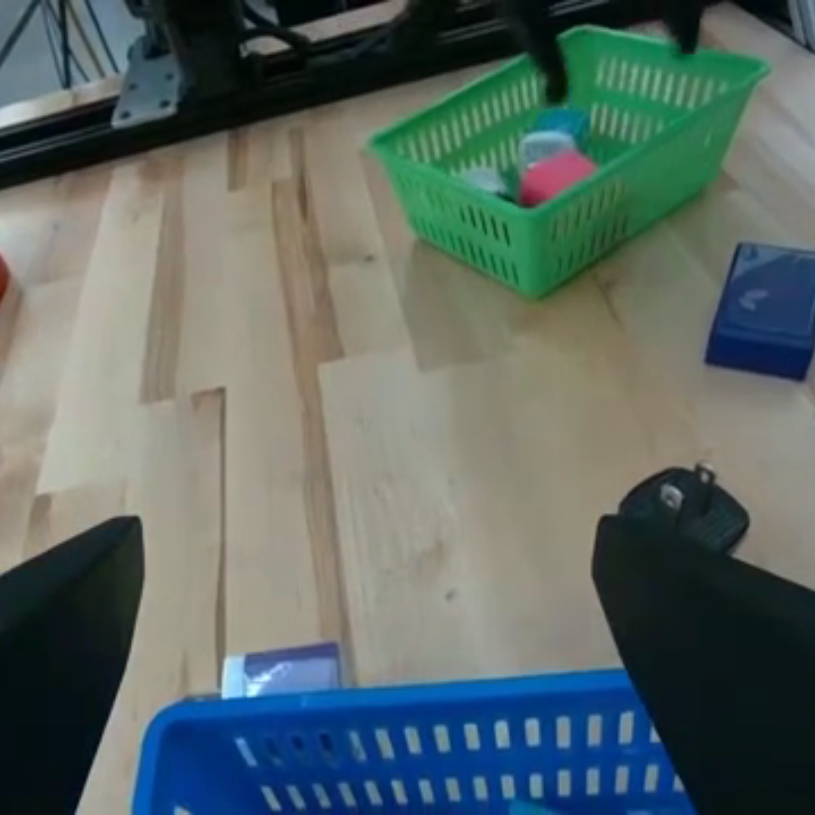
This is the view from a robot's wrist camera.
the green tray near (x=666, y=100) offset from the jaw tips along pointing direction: 308 millimetres
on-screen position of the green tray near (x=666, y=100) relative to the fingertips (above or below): above
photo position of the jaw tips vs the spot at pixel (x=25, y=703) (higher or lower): higher
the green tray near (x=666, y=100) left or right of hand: right
